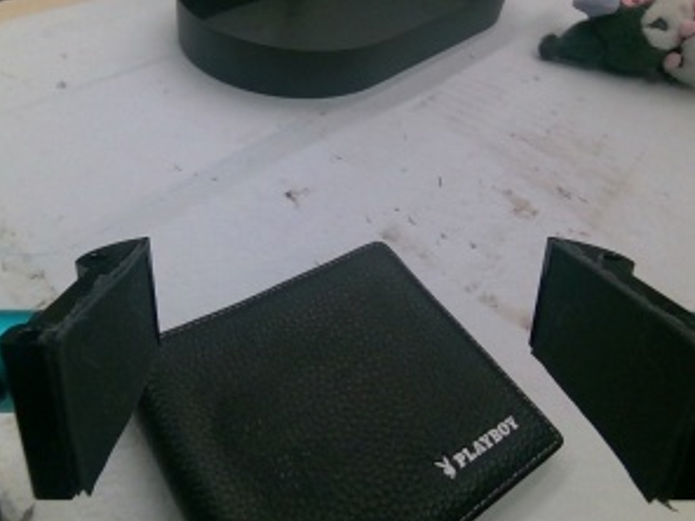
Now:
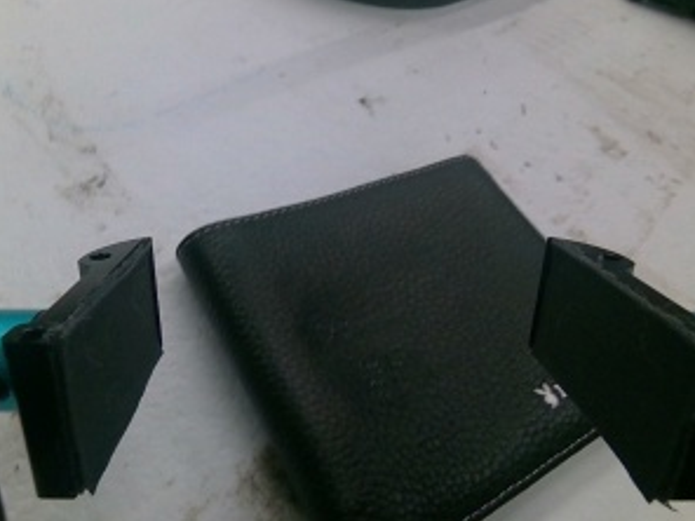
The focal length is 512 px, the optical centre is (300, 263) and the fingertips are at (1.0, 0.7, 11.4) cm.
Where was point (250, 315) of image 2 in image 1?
[171, 425]
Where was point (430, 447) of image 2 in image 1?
out of view
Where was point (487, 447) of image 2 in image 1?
out of view
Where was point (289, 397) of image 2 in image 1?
[205, 500]
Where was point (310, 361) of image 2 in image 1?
[225, 462]
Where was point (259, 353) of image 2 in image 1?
[179, 460]
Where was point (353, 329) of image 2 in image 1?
[266, 426]
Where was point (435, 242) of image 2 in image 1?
[344, 332]
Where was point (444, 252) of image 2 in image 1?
[353, 340]
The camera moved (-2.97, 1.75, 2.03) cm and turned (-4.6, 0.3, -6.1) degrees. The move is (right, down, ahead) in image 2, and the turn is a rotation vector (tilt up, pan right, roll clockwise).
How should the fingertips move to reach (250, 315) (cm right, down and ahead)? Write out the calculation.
Same point in image 1: (171, 425)
Lens distortion: small
Without the rotation = (171, 425) rotated by (4.6, -0.3, 6.1) degrees = (157, 367)
Disparity in x = 157 - 250 = -93 px
Pixels from centre = 157 - 300 = -143 px
Depth = (focal length * move right - pixels from centre * move ahead) / disparity = (512 * (-2.97) - (-143) * 2.03) / (-93) = (-1520.64 - (-290.29)) / (-93) = -1230.35 / (-93) = 13.2 cm
Right of the camera = (x - centre x) * depth / focal length = (250 - 300) * 13.2 / 512 = -1.3 cm
Down from the camera = (y - centre y) * depth / focal length = (315 - 263) * 13.2 / 512 = 1.3 cm
From the fingertips = (right, down, depth) - fingertips = (-1.3, 1.3, 13.2) - (1.0, 0.7, 11.4) = (-2.3, 0.6, 1.8) cm
Between the fingers? no
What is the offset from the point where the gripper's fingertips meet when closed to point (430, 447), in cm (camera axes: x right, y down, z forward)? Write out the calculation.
Same point in image 1: out of view, so can't triangulate
Depth by eye ~ 12.2 cm
Right of the camera = (x - centre x) * depth / focal length = (430 - 300) * 12.2 / 512 = 3.1 cm
Down from the camera = (y - centre y) * depth / focal length = (447 - 263) * 12.2 / 512 = 4.4 cm
From the fingertips = (right, down, depth) - fingertips = (3.1, 4.4, 12.2) - (1.0, 0.7, 11.4) = (2.1, 3.7, 0.8) cm
Between the fingers? no
